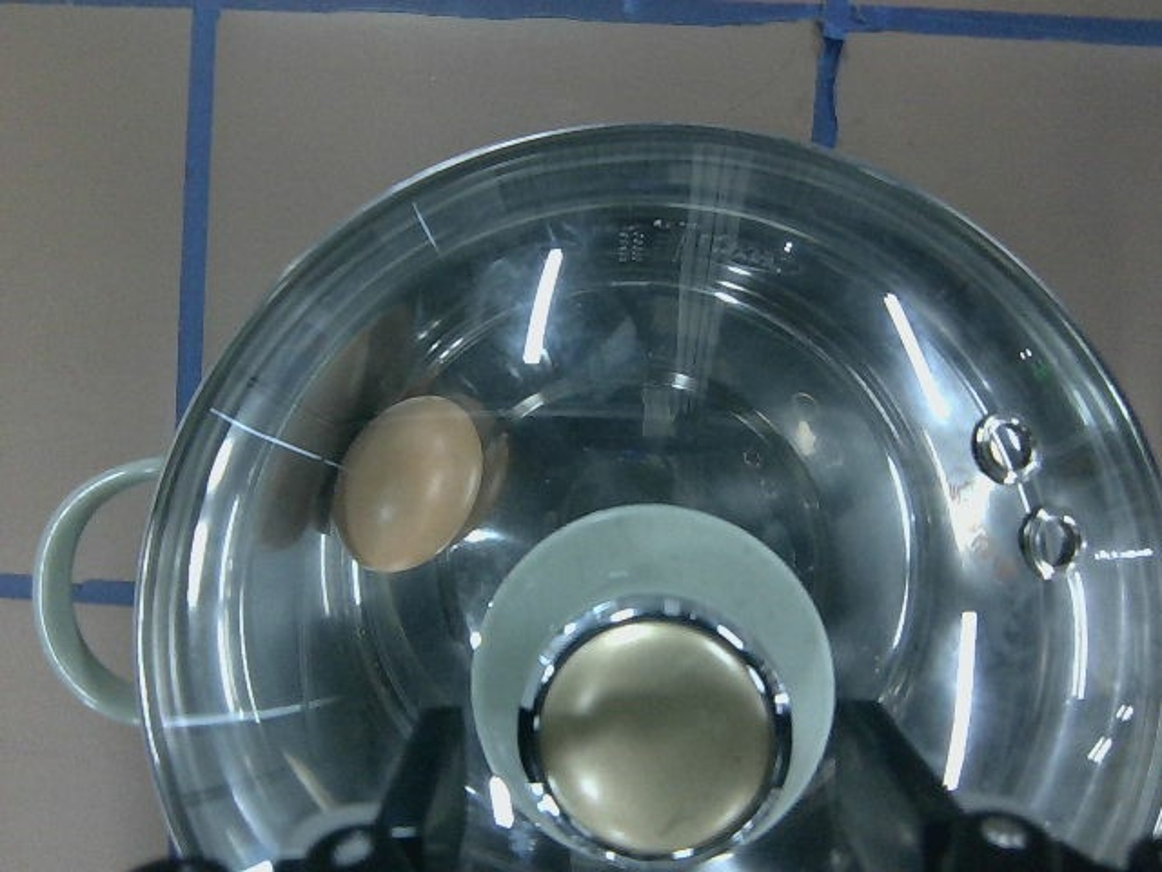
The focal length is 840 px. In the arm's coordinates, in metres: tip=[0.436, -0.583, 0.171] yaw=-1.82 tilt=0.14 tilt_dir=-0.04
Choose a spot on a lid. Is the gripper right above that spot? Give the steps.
Lid: pixel (736, 331)
Going straight down, the gripper lands at: (646, 740)
Offset right in the picture ≈ 0.034 m
Offset up in the picture ≈ 0.092 m
Picture right, in the arm's axes = (cos(yaw), sin(yaw)) = (cos(-1.82), sin(-1.82)) = (-0.247, -0.969)
Picture up, in the arm's axes = (-sin(yaw), cos(yaw)) = (0.969, -0.247)
Move = offset right * picture right + offset up * picture up = 0.034 * (-0.247, -0.969) + 0.092 * (0.969, -0.247) = (0.081, -0.056) m
Goal = tip + move = (0.436, -0.583) + (0.081, -0.056) = (0.517, -0.639) m
Distance to move = sqrt(0.081^2 + (-0.056)^2) = 0.098 m
Lined up (within 0.02 m)? 0.098 >= 0.02, so no
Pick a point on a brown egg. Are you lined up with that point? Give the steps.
Brown egg: pixel (409, 476)
Going straight down, the gripper lands at: (646, 740)
Offset right in the picture ≈ -0.068 m
Offset up in the picture ≈ 0.050 m
Picture right, in the arm's axes = (cos(yaw), sin(yaw)) = (cos(-1.82), sin(-1.82)) = (-0.247, -0.969)
Picture up, in the arm's axes = (-sin(yaw), cos(yaw)) = (0.969, -0.247)
Move = offset right * picture right + offset up * picture up = -0.068 * (-0.247, -0.969) + 0.050 * (0.969, -0.247) = (0.065, 0.054) m
Goal = tip + move = (0.436, -0.583) + (0.065, 0.054) = (0.501, -0.529) m
Distance to move = sqrt(0.065^2 + 0.054^2) = 0.085 m
Lined up (within 0.02 m)? 0.085 >= 0.02, so no
